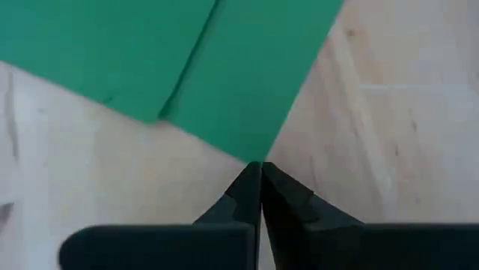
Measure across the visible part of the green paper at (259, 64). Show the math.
True size ~ 5.3 cm
Edge pixels: (203, 36), (300, 85)
Apparent size = sqrt((300 - 203)**2 + (85 - 36)**2) = 109 px
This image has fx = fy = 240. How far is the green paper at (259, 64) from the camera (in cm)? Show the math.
Distance from the camera = focal length * true size / apparent size = 240 * 5.3 / 109 = 11.7 cm
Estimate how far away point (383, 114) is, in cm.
10.5
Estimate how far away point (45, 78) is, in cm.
12.7
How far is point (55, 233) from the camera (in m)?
0.12
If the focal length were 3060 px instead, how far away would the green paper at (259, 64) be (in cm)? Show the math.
Distance from the camera = focal length * true size / apparent size = 3060 * 5.3 / 109 = 148.8 cm
